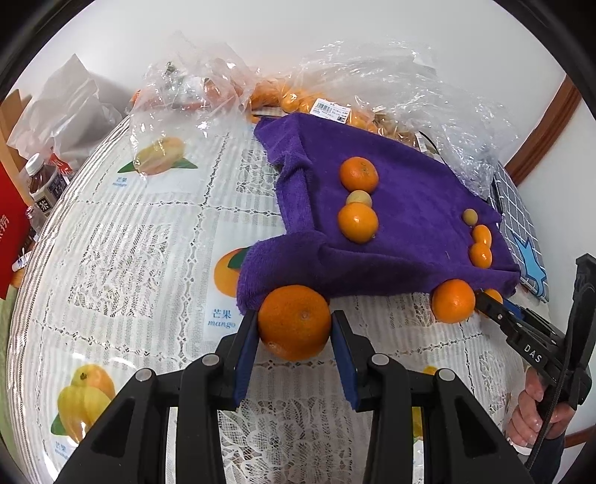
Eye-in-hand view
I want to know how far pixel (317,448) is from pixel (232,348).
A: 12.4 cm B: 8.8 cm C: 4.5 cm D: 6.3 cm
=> B
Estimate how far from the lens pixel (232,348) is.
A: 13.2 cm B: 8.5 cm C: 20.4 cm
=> B
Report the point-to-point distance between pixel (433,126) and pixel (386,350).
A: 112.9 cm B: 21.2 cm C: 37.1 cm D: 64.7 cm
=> C
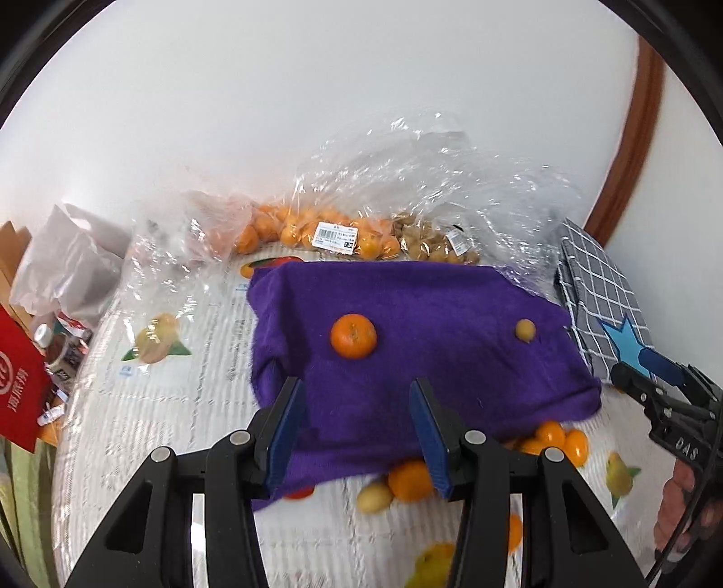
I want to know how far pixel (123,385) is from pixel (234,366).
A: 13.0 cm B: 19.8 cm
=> A
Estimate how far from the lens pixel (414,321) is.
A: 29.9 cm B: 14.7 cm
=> A
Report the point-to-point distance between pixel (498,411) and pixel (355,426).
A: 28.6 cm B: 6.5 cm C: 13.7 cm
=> C
